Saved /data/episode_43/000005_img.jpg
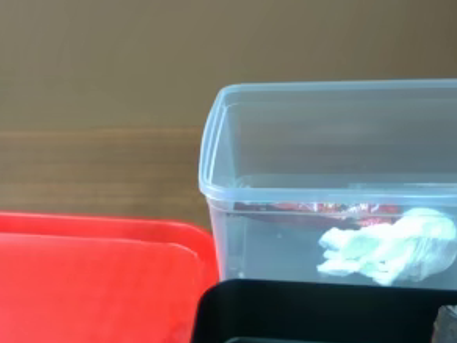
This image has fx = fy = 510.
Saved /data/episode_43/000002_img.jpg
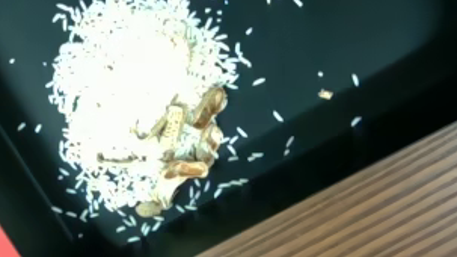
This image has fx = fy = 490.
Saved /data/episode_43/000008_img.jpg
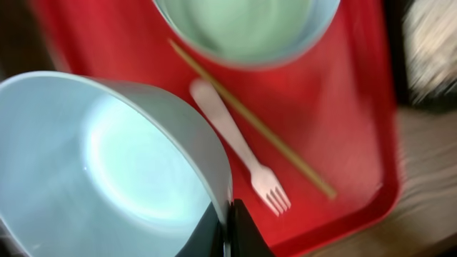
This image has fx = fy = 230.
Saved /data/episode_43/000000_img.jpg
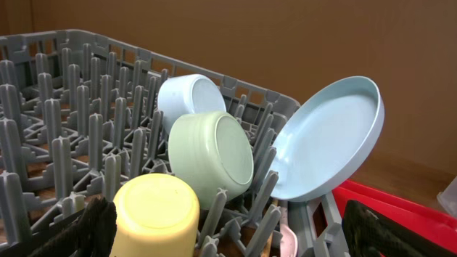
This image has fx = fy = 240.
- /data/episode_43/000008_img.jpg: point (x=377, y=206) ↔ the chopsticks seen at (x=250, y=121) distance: 19.1 cm
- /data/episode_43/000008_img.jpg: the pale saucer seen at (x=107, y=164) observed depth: 13.7 cm
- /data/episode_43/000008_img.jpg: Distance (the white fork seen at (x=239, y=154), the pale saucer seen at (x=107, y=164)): 12.5 cm
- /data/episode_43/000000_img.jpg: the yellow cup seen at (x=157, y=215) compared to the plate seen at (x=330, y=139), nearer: The yellow cup
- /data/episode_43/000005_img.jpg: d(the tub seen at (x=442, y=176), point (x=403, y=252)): 18.7 cm
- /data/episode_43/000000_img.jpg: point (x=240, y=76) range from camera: 60.4 cm
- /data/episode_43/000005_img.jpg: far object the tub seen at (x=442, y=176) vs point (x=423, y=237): The tub seen at (x=442, y=176)
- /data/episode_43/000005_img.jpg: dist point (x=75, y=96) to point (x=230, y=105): 27.7 cm
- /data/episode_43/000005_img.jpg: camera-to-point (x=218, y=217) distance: 30.8 cm
